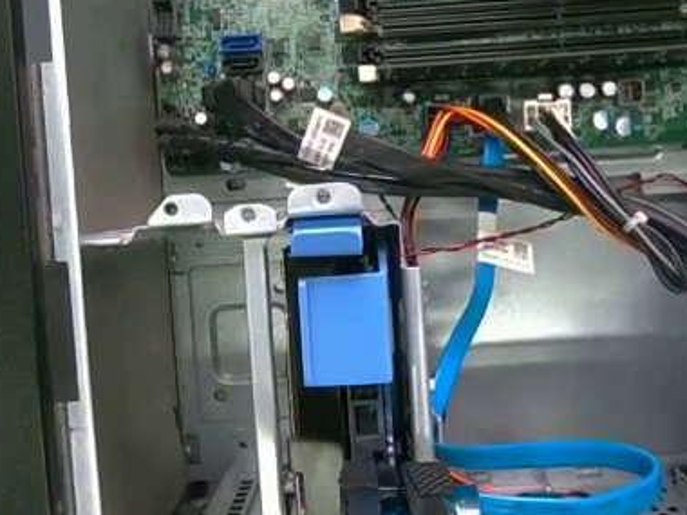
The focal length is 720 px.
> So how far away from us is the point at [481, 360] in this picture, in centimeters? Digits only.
33.1
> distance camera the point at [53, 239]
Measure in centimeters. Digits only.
16.1
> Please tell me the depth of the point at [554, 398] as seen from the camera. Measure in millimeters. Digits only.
332
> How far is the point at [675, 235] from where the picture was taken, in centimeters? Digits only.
25.0
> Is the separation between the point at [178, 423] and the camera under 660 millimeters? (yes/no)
yes
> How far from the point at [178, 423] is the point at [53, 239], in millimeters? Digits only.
177
